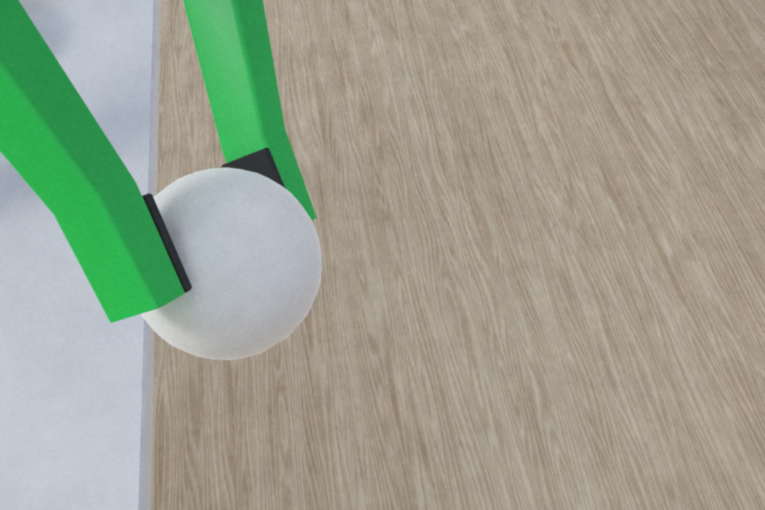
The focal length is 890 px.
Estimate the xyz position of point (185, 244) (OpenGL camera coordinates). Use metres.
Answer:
(-0.040, 0.002, -0.179)

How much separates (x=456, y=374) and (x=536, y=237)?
39.3 cm

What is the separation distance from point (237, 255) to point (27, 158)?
0.141 ft

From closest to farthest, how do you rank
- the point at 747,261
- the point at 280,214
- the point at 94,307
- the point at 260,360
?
the point at 280,214
the point at 94,307
the point at 260,360
the point at 747,261

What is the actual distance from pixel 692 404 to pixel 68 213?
160.4 centimetres

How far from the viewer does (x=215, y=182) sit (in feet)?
0.614

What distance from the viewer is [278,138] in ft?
0.715

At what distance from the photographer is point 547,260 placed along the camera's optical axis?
6.025 feet

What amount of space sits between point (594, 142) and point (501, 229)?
0.374 meters

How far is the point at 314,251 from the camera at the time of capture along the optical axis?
0.193m

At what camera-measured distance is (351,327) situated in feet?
5.610

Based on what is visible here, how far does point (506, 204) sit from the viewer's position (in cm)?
193.8

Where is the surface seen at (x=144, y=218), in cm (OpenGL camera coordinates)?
(-4.6, 0.7, -17.1)

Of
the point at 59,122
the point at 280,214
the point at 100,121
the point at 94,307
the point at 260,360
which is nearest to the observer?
the point at 59,122

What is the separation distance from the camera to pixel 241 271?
0.180m

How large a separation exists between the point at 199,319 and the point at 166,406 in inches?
57.73

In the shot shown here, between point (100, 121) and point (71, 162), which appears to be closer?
point (71, 162)

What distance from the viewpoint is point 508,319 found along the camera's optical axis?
1734 mm

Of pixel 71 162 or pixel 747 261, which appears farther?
pixel 747 261

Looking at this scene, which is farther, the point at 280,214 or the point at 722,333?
the point at 722,333

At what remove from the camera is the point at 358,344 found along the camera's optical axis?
1.684 m

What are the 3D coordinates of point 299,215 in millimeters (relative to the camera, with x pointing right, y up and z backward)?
(-18, 9, -192)

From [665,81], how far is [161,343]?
1.395 meters
